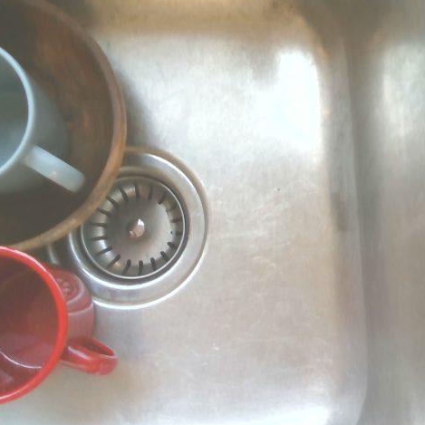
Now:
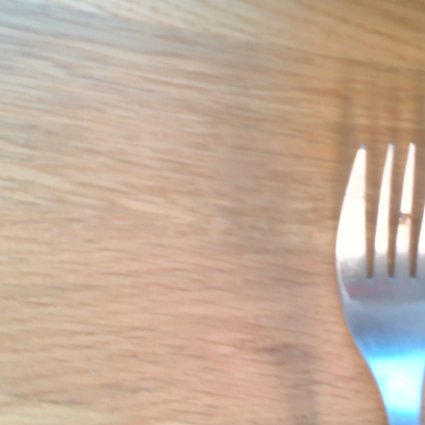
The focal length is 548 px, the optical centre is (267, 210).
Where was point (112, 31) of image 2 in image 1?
out of view
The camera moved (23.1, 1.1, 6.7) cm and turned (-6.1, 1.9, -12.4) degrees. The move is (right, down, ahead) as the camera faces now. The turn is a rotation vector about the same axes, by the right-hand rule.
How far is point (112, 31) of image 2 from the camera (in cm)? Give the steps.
Match in image 1: out of view, so can't triangulate
Depth ≈ 12.4 cm
